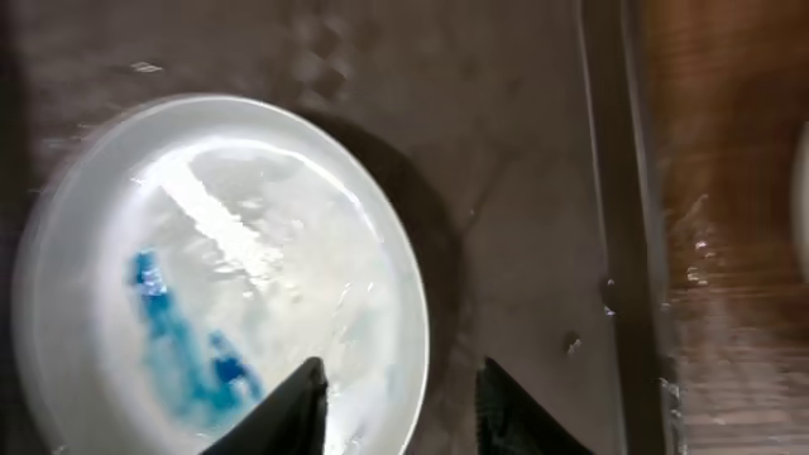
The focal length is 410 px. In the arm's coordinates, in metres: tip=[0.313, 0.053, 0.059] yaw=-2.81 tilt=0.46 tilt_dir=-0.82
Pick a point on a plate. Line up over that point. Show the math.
Plate: pixel (218, 266)
Spot straight below the gripper: (436, 310)
Offset right in the picture ≈ -0.098 m
Offset up in the picture ≈ 0.016 m
Picture right, in the arm's axes = (cos(yaw), sin(yaw)) = (cos(-2.81), sin(-2.81)) = (-0.946, -0.326)
Picture up, in the arm's axes = (-sin(yaw), cos(yaw)) = (0.326, -0.946)
Move = offset right × picture right + offset up × picture up = -0.098 × (-0.946, -0.326) + 0.016 × (0.326, -0.946) = (0.098, 0.017) m
New position = tip + move = (0.313, 0.053) + (0.098, 0.017) = (0.411, 0.070) m
Distance to move = √(0.098² + 0.017²) = 0.099 m
Already lined up (within 0.02 m)? 0.099 ≥ 0.02, so no
